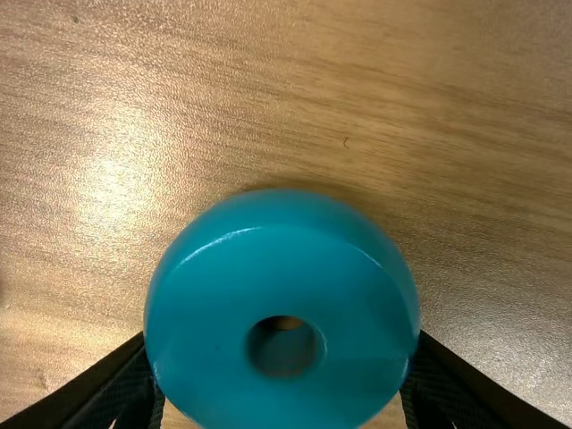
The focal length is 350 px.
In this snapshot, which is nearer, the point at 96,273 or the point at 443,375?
the point at 443,375

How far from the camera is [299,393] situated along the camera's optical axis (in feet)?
0.250

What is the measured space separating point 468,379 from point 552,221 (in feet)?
0.163

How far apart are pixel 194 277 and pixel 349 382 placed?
4.1 centimetres

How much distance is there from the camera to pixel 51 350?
0.323ft

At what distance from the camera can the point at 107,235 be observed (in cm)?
8.7

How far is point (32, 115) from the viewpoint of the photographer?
0.078 meters

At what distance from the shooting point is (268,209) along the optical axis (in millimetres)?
68

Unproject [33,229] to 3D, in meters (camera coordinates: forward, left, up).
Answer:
(0.087, 0.063, -0.003)

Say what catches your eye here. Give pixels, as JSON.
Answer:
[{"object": "light blue ring", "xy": [288, 267]}]

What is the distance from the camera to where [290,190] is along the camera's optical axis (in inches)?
3.00

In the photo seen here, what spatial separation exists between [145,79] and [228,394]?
7.2cm

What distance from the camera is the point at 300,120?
0.256 ft

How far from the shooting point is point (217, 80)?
7.6 centimetres

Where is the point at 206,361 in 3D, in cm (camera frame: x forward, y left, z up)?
(7.4, 1.6, -3.1)

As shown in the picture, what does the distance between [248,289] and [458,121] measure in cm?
5.9
